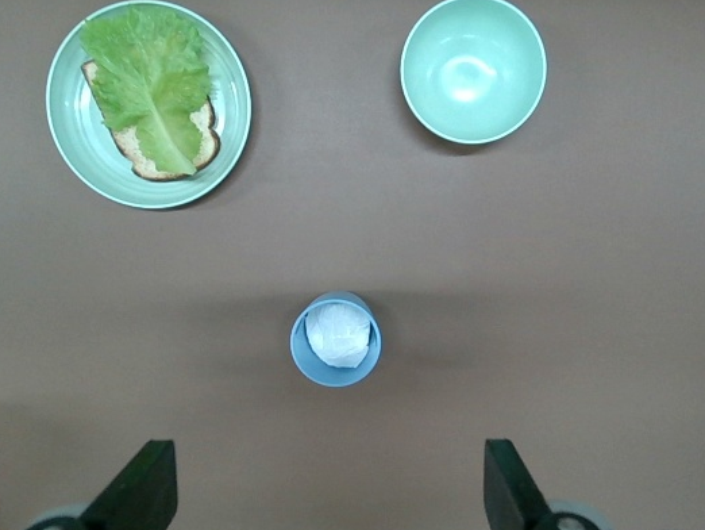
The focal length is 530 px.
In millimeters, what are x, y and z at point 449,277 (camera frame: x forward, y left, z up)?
(555, -103, -13)

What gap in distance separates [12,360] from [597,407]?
2.102 feet

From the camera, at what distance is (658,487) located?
1.918 ft

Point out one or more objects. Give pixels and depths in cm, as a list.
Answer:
- green plate [76,141]: 52.7 cm
- pale green bowl [473,68]: 51.5 cm

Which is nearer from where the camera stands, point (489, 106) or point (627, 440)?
point (489, 106)

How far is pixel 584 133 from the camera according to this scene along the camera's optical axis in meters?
0.53

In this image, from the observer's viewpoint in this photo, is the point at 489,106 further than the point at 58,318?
No

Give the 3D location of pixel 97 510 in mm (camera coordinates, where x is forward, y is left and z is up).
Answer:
(118, 57, -54)

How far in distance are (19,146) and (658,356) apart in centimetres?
71.5

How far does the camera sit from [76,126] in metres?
0.53

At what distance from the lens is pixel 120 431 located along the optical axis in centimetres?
58.3

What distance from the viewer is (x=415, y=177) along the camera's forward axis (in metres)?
0.54

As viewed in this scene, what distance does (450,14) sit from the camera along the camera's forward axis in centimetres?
48.5

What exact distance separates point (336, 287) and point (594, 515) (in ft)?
1.28

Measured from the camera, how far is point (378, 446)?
58.2 centimetres

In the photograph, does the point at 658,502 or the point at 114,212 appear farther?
the point at 658,502

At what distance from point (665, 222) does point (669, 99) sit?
12.7 centimetres

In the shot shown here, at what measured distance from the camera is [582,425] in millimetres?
575
